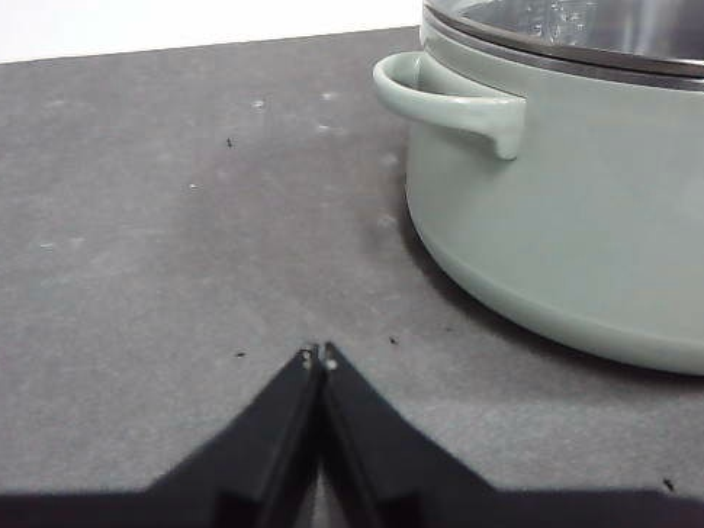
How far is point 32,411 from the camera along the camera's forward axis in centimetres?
28.5

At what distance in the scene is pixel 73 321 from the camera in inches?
13.19

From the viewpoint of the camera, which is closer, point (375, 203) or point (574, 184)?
point (574, 184)

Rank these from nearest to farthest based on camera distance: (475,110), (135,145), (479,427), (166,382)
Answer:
(475,110)
(479,427)
(166,382)
(135,145)

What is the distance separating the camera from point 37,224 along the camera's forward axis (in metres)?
0.418

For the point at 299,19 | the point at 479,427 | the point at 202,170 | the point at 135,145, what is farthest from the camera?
the point at 299,19

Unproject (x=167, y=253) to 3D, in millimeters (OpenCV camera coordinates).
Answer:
(-110, -6, 387)

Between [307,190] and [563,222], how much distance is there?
22.4cm

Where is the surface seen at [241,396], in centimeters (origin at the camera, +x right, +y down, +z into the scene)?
(-4.9, 5.8, 29.2)

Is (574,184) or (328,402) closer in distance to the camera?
(328,402)

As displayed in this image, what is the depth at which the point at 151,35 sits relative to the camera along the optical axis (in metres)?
0.741

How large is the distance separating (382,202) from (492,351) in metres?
0.151

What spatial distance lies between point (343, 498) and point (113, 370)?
23.4 centimetres

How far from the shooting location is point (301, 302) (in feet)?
1.130

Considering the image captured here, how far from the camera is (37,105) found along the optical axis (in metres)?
0.599

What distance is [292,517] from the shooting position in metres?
0.099

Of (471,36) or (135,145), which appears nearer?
(471,36)

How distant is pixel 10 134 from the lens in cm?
54.3

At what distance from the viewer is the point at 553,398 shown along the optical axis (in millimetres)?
286

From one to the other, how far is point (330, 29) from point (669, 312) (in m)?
0.627

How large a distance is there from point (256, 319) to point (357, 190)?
0.474ft

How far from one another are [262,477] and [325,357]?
1.72 inches

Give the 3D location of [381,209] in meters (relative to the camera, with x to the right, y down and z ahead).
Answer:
(0.018, -0.035, 0.420)
